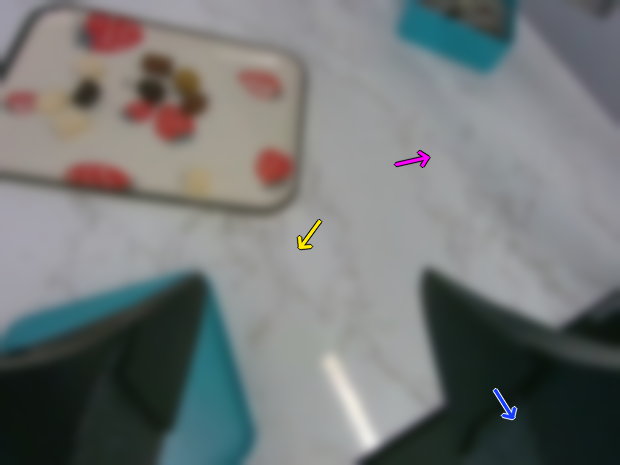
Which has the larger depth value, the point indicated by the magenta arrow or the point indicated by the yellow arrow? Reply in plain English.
Looking at the point indicated by the magenta arrow and the point indicated by the yellow arrow, the one further back is the point indicated by the magenta arrow.
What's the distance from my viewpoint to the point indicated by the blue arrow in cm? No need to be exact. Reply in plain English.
Looking through the camera, the point indicated by the blue arrow is about 8 centimeters away.
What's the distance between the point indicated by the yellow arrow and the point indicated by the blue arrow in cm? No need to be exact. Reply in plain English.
Measured point to point, the point indicated by the yellow arrow and the point indicated by the blue arrow are 36 centimeters apart.
